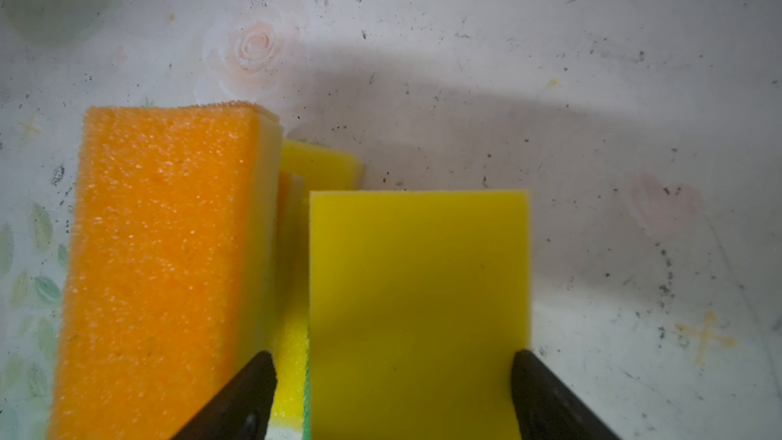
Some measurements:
1. whats the distance gripper tips -> the orange sponge at <170, 291>
The separation between the fingertips and the orange sponge at <170, 291> measures 0.078 m.
